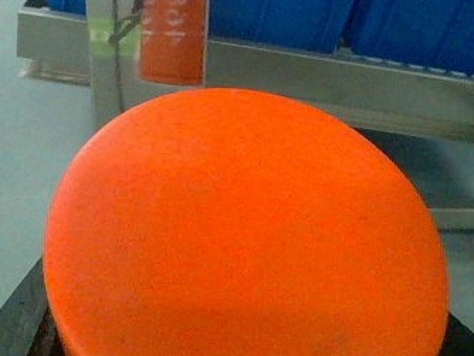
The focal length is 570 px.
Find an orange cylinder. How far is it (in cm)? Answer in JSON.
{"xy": [247, 271], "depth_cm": 6.4}
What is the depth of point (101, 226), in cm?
6.6
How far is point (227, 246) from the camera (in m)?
0.065
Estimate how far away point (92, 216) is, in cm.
6.7
